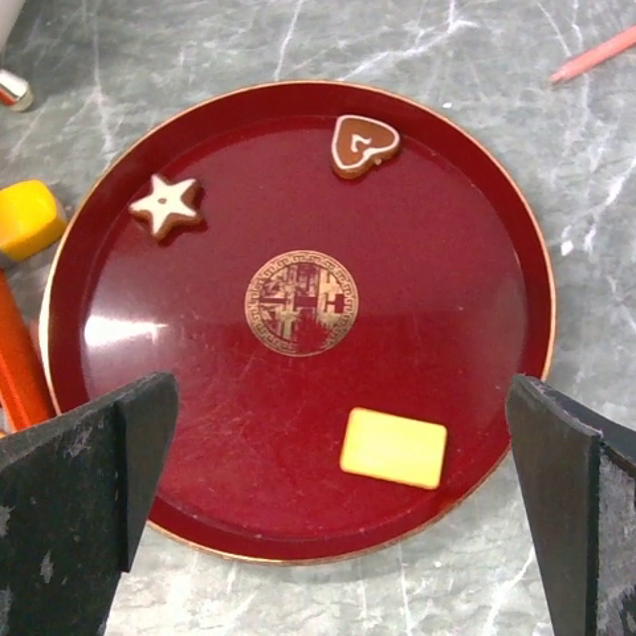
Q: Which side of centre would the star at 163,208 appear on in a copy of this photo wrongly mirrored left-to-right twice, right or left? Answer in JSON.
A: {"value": "left"}
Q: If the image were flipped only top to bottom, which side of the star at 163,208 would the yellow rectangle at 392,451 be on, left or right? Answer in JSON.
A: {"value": "right"}
